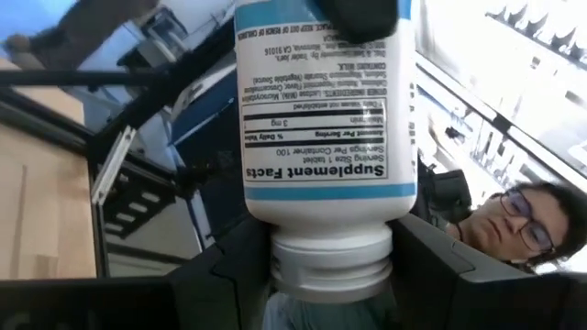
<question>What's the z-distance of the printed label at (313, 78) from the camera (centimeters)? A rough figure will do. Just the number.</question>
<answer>8</answer>
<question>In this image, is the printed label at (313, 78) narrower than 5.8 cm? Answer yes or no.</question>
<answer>yes</answer>
